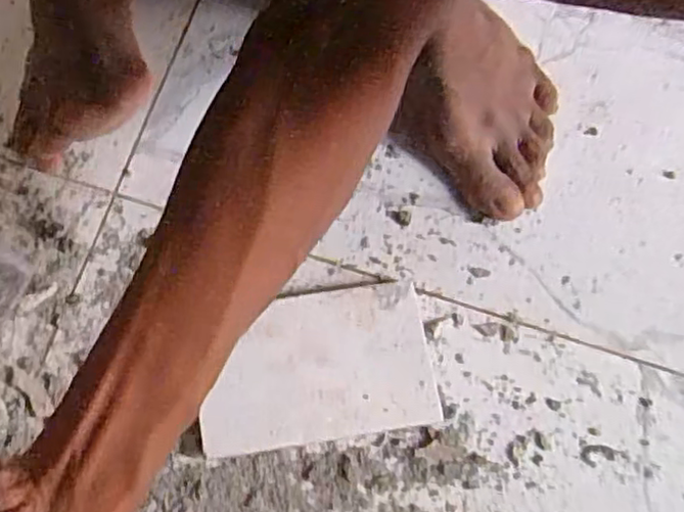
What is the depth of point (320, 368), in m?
0.42
